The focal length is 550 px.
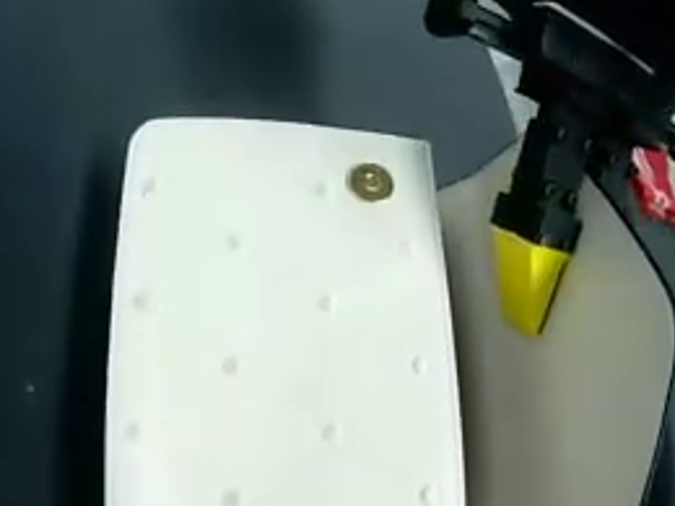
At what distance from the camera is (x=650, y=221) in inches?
43.22

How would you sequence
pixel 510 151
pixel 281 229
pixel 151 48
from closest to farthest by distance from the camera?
pixel 281 229, pixel 510 151, pixel 151 48

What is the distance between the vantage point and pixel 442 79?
1.753ft

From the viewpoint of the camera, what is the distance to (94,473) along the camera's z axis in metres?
0.194

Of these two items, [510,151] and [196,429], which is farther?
[510,151]

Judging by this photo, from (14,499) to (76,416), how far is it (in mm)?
44

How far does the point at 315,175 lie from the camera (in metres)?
0.221

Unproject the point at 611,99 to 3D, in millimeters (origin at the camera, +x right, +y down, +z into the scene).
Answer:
(99, -59, 178)

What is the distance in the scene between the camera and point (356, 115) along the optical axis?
40.3 centimetres

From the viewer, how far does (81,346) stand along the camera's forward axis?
0.211 m

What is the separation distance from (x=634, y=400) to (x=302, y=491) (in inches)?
4.49

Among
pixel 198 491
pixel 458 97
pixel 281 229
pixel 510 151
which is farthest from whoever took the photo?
pixel 458 97

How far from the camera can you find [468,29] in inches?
6.30

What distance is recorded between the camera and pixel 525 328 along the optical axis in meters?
0.206

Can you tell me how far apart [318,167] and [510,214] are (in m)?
0.078

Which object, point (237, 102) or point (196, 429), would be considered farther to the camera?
point (237, 102)

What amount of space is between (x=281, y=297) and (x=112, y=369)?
2.44 inches

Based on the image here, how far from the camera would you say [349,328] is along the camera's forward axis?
190 mm

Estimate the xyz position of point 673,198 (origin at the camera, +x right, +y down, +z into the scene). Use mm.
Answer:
(935, -193, 1333)

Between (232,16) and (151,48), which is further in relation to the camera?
(232,16)

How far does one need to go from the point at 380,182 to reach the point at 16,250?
0.155m

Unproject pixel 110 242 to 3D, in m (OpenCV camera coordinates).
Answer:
(-0.103, -0.007, 0.236)

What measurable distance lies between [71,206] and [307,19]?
26.0 centimetres
